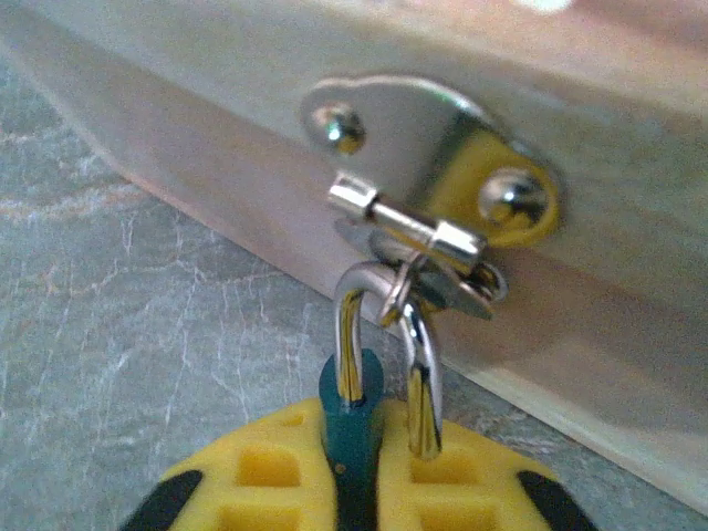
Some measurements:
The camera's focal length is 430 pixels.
Say the depth of the point at 75,346. Report lengths in centimetres. Leave out the unit.
=> 11.2
Which of these two is further from the camera: the point at 465,378, the point at 409,282?
=> point at 465,378
depth of the point at 138,500
Report lengths in centimetres. Leave out the unit.
=> 9.5
What distance separates the point at 465,378 from the point at 409,282 in centimetres? Leave out the unit.
=> 4.9
Depth to the point at 408,454, please. Report lengths in centimetres. Leave out the unit.
=> 6.9
Camera distance of the point at 0,173 in centimetres? Leave out the unit.
=> 14.1
